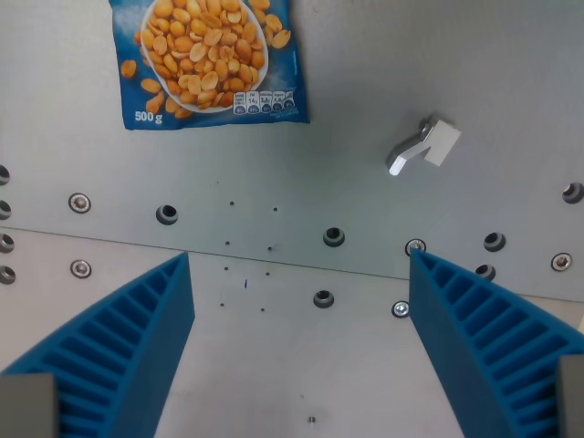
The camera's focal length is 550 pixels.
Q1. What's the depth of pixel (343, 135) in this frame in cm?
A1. 43.1

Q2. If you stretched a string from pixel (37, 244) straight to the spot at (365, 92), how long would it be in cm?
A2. 30.1

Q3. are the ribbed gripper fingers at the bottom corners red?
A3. no, they're blue

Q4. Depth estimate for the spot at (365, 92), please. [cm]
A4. 41.7

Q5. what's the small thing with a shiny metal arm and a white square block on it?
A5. looks like a small metal bracket or latch

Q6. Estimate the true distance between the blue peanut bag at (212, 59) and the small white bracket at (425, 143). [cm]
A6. 16.7

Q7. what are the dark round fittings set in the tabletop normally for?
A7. probably mounting or fastening things to the table

